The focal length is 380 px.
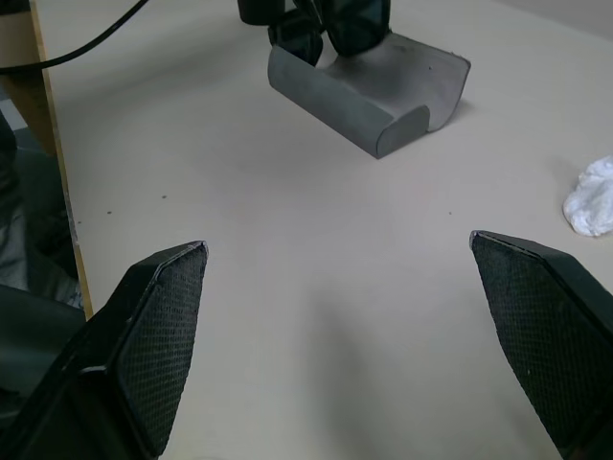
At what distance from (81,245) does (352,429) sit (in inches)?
7.66

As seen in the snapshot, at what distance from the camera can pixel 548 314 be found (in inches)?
2.75

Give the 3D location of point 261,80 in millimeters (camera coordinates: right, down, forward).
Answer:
(-42, -147, 377)

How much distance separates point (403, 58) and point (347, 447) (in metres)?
0.300

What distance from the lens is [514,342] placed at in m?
0.081

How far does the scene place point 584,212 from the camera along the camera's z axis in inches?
9.19

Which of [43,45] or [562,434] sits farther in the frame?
[43,45]

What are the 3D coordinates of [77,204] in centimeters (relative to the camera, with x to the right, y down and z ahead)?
(-16.0, -1.6, 26.3)

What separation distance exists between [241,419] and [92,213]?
178 mm

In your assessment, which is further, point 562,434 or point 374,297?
point 374,297

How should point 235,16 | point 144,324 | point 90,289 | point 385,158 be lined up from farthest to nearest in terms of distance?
point 235,16 → point 385,158 → point 90,289 → point 144,324

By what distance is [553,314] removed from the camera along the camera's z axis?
0.068 meters

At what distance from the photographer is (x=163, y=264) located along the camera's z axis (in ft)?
0.245

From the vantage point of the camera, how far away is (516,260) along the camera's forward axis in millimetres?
81

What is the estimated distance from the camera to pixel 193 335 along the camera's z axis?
8.7cm

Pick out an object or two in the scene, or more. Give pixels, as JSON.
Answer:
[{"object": "grey case", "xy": [369, 96]}]

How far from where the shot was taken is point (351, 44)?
0.330 meters

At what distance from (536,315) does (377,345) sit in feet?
0.375
